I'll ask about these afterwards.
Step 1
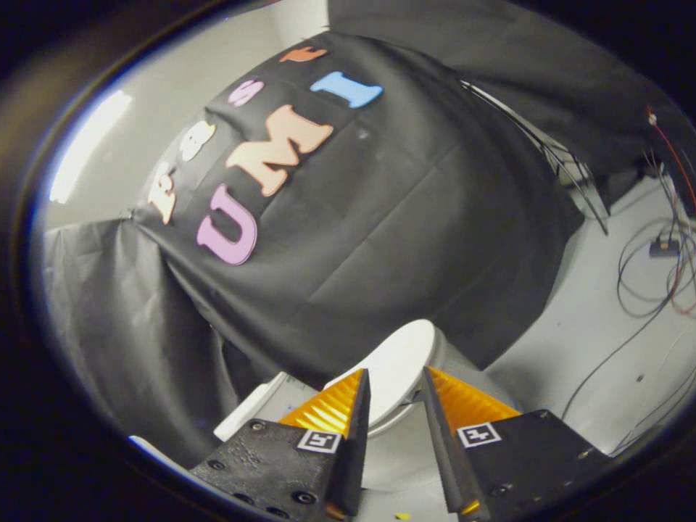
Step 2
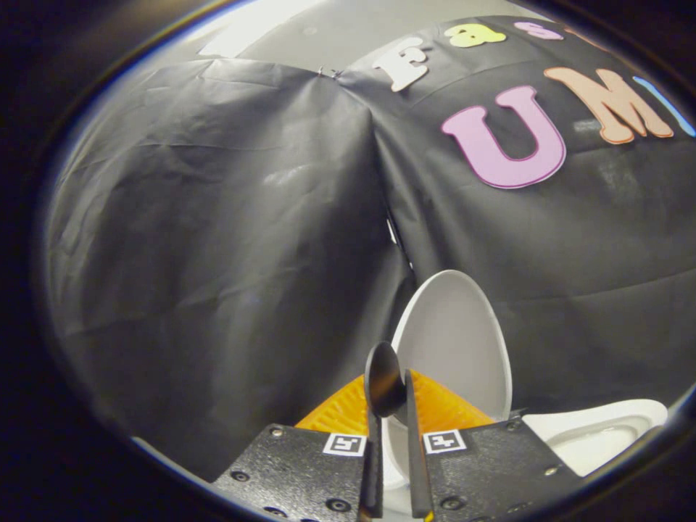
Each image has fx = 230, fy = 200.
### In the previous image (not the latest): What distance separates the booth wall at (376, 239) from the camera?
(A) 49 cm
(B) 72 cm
B

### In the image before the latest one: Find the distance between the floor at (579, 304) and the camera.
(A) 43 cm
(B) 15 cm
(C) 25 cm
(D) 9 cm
A

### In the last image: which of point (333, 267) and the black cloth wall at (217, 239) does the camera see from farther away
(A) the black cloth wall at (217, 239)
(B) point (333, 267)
B

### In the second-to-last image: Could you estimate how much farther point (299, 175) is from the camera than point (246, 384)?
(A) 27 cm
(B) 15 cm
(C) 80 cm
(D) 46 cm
B

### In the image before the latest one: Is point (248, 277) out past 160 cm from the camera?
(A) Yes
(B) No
B

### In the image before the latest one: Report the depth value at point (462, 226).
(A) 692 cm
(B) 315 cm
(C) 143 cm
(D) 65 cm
D

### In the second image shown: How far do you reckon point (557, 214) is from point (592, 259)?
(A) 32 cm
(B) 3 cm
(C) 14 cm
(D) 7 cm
C

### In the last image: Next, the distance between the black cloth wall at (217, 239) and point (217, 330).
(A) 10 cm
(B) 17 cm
B

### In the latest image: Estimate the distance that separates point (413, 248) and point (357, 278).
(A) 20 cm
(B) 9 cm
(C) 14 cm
A

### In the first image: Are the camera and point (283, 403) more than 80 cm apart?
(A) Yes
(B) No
B

